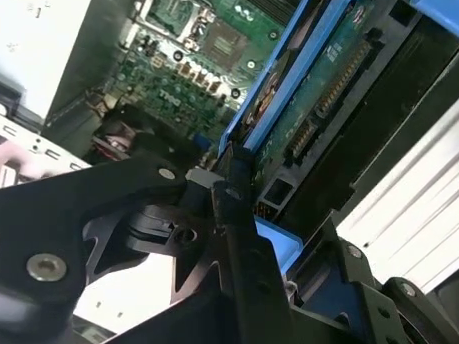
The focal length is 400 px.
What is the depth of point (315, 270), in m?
0.131
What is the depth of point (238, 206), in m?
0.116
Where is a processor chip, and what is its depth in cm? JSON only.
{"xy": [225, 44], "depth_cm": 42.3}
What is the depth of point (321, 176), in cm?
13.0
